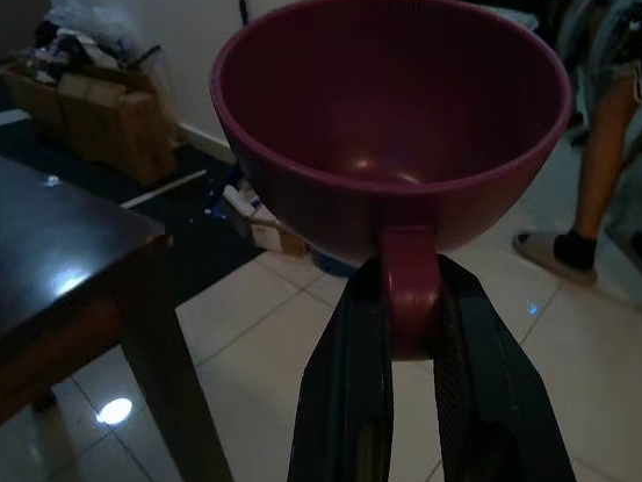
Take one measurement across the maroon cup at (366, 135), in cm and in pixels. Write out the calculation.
Real size ≈ 8.0 cm
Edge pixels: (223, 48), (500, 217)
Size in the image = √((500 − 223)² + (217 − 48)²) = 324 px
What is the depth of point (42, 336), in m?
0.307
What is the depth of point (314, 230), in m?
0.106
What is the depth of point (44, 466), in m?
0.910
